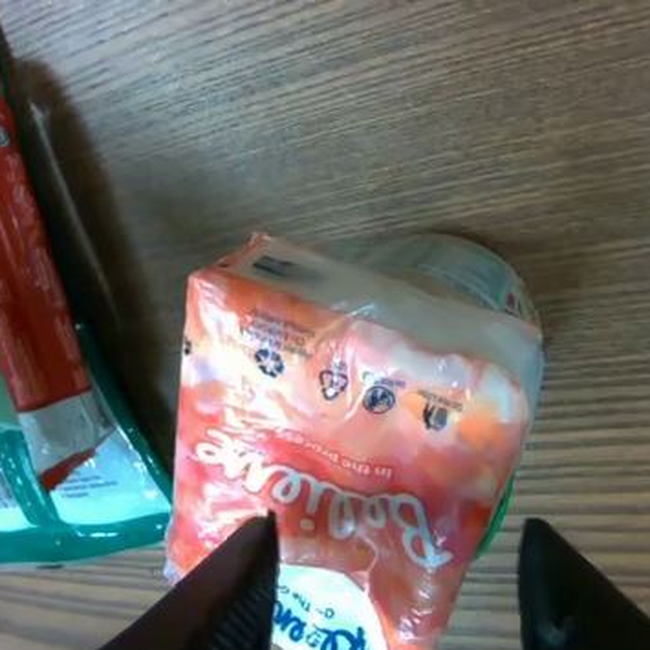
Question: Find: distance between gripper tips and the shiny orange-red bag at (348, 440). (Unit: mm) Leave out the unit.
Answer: 23

